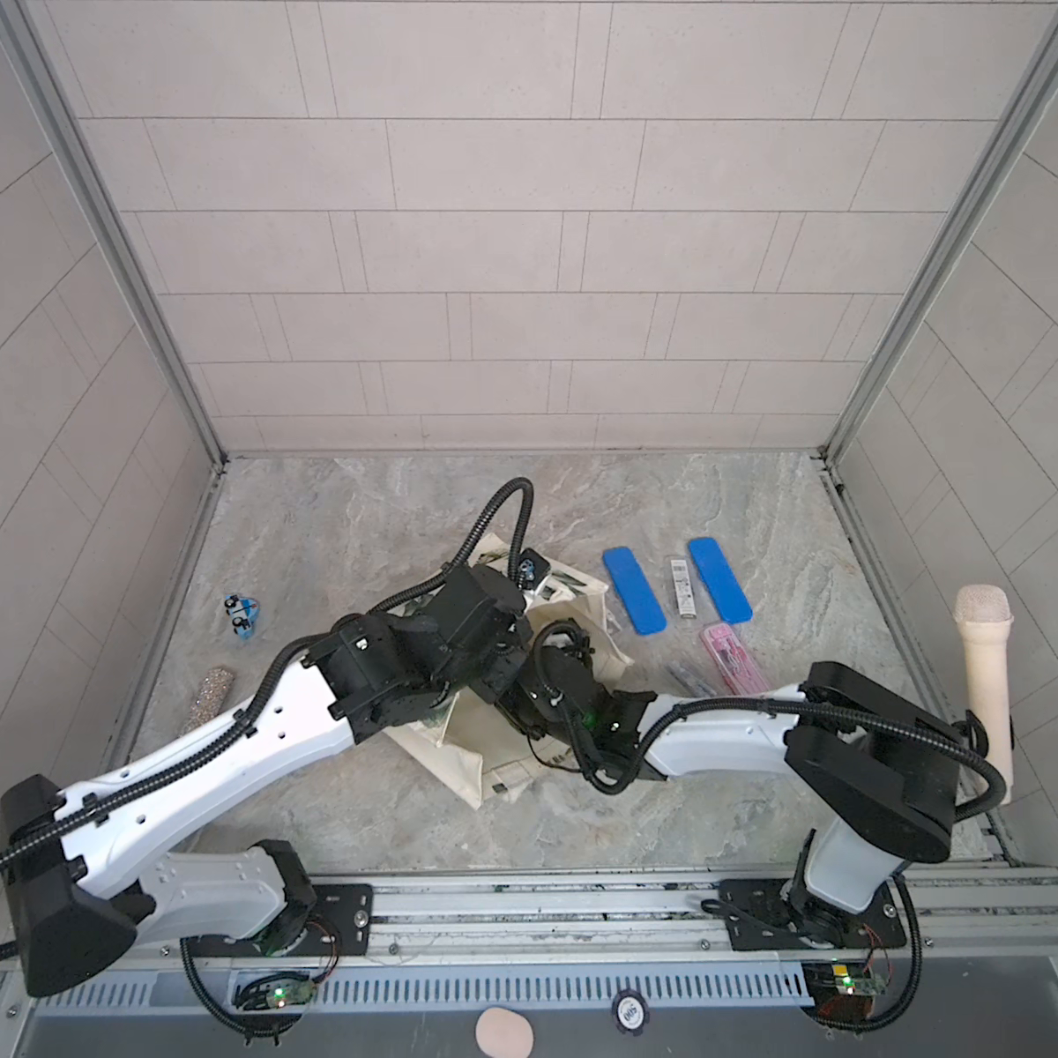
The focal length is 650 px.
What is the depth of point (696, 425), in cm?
121.3
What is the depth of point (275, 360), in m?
1.09
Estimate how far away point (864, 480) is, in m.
1.15
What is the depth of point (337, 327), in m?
1.05
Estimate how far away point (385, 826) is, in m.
0.80
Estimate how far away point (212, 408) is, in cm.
115.9
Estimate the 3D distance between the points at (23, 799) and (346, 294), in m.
0.79
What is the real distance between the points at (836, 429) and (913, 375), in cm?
18.5
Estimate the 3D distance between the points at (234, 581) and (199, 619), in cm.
7.7
